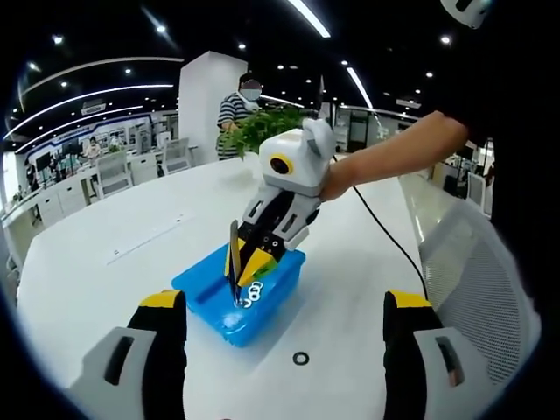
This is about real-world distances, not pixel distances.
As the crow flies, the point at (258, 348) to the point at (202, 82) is 365.6 centimeters.
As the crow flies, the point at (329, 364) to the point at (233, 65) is 413.1 centimeters.
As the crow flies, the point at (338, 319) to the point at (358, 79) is 517.2 centimeters.
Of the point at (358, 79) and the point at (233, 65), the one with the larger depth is the point at (358, 79).
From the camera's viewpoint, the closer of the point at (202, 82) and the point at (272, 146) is the point at (272, 146).
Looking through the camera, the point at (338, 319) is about 21.8 centimeters away.
